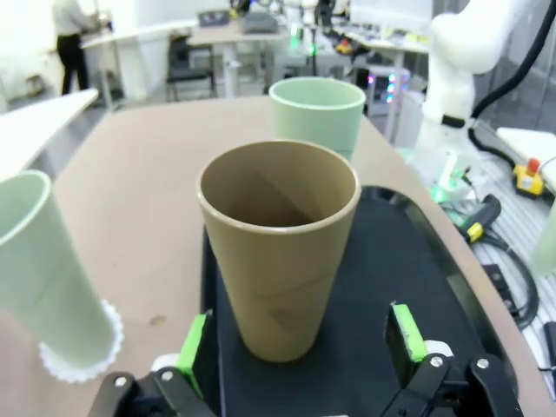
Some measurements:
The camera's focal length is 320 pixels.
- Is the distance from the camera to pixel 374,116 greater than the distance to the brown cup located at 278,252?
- yes
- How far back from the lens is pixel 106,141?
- Estimated at 560 millimeters.
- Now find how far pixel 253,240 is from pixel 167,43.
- Roughly 4025 millimeters.
